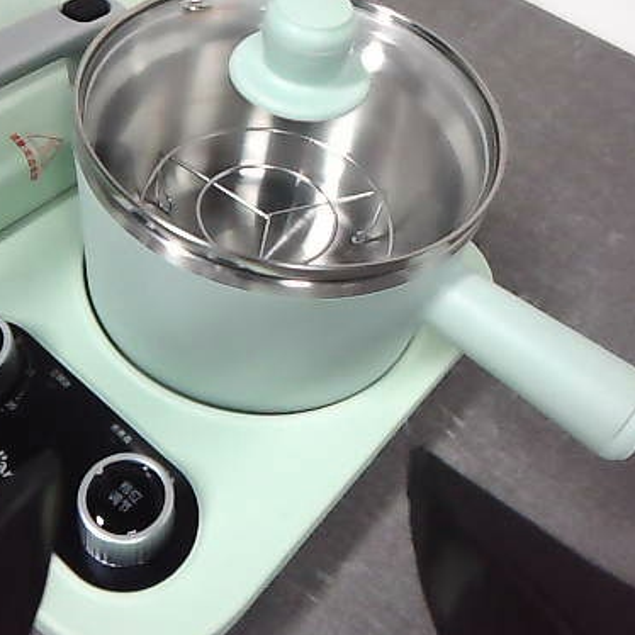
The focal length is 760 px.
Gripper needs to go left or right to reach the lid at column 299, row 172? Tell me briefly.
Right, as far as I can tell.

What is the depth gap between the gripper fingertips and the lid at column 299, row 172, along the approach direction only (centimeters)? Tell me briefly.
Around 23.2 centimeters forward.

